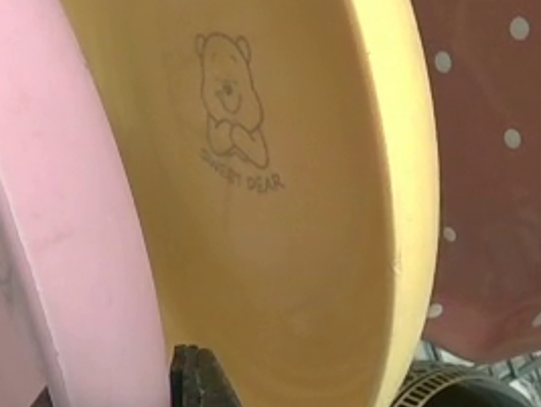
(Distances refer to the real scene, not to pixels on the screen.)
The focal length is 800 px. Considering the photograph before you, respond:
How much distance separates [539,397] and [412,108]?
314mm

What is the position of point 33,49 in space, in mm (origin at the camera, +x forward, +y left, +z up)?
(92, 28, 18)

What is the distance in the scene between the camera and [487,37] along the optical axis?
25.0 cm

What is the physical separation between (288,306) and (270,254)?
0.014 m

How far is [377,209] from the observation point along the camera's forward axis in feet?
0.463

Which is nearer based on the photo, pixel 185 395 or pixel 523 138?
pixel 185 395

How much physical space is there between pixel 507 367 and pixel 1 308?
284 mm

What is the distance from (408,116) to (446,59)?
137 millimetres

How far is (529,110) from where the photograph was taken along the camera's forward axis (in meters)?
0.244

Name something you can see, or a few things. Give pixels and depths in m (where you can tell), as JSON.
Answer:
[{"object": "bear", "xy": [238, 79]}, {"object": "pink white-dotted plate", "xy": [539, 79], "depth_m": 0.238}]

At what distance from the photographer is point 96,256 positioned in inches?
3.70

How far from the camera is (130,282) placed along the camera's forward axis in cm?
10.0

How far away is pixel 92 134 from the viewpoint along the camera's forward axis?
97mm

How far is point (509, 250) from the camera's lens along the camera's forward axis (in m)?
0.265

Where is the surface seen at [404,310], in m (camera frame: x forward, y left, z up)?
(0.146, -0.024, -0.020)

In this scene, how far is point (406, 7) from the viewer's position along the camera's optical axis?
141 millimetres
